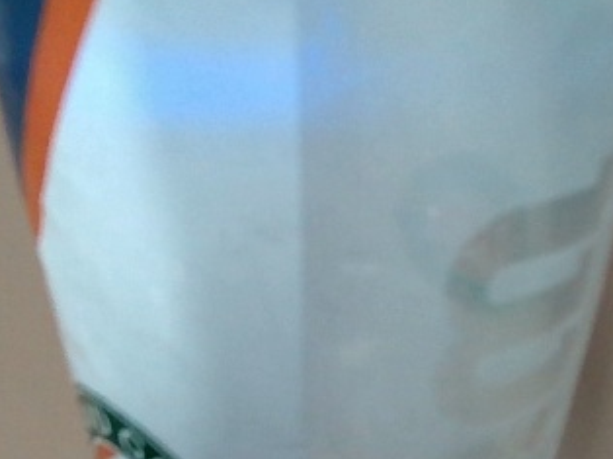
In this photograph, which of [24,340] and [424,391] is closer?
[424,391]

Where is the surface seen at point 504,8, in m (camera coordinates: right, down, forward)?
(0.013, -0.015, 0.052)

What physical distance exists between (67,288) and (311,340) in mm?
23

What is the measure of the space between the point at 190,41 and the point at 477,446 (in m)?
0.043

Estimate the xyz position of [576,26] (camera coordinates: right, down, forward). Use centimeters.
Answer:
(1.9, -1.4, 5.4)

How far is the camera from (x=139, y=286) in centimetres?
6.3

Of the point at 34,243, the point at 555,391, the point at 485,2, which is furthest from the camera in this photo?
the point at 34,243

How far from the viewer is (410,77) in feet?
0.173

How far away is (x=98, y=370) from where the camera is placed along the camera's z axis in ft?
0.230

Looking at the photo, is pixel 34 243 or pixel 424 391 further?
pixel 34 243

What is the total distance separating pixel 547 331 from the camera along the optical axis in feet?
0.215

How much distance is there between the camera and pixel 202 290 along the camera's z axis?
0.201ft

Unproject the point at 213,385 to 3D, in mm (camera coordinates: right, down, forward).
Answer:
(-8, 13, 65)

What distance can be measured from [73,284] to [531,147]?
0.041m

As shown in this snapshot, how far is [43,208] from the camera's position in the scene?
67 millimetres

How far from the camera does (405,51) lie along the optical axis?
0.052 meters

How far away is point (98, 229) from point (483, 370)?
0.113 feet

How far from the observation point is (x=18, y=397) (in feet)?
0.904

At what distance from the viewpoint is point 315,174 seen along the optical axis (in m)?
0.056

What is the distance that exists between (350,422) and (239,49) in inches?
1.25

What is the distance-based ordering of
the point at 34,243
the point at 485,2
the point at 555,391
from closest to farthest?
the point at 485,2 → the point at 555,391 → the point at 34,243
